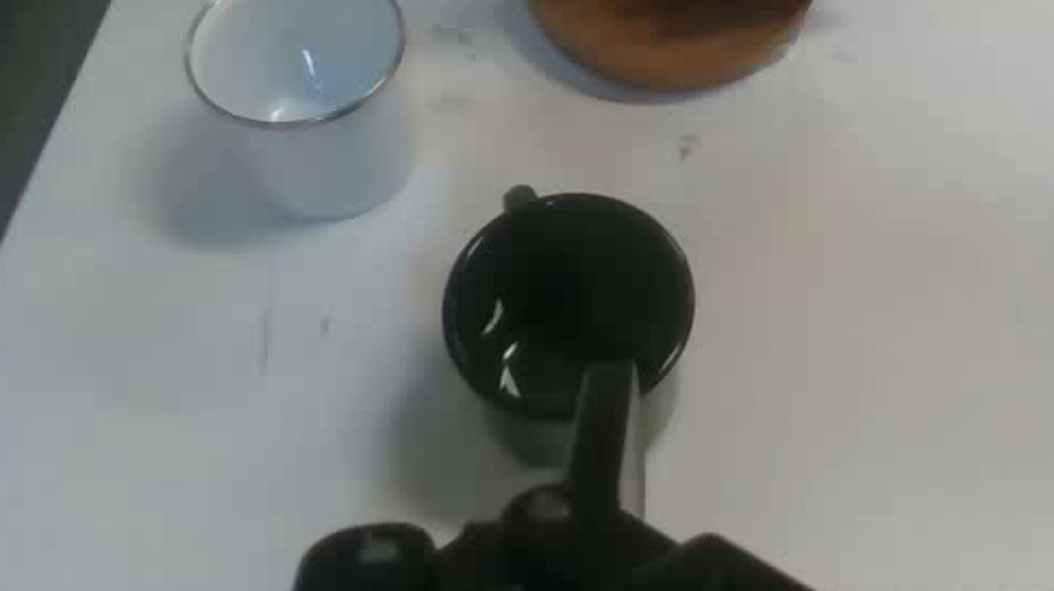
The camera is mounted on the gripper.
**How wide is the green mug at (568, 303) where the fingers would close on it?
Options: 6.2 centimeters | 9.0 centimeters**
9.0 centimeters

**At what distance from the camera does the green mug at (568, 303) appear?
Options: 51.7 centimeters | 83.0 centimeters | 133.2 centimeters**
51.7 centimeters

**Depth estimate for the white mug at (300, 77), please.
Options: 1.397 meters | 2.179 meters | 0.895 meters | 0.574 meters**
0.574 meters

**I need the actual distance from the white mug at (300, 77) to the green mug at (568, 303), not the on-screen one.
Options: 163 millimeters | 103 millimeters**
163 millimeters

